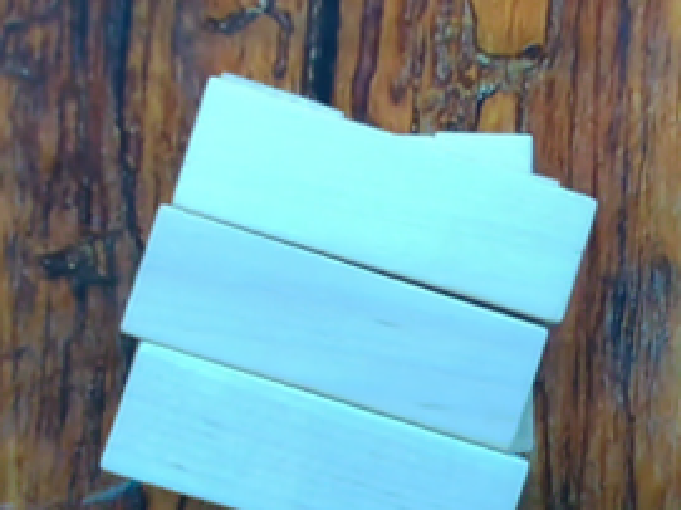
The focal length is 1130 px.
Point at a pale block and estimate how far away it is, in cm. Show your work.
Position in the image: (245, 302)
Edges: (142, 268), (527, 391)
Size in pixels = sqrt((527 - 142)^2 + (391 - 268)^2) = 404 px
Physical size: about 7.4 cm
Depth = focal length * physical size / size in pixels = 1130 * 7.4 / 404 = 20.7 cm
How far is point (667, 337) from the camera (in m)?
0.305
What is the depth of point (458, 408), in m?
0.212
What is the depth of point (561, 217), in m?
0.214
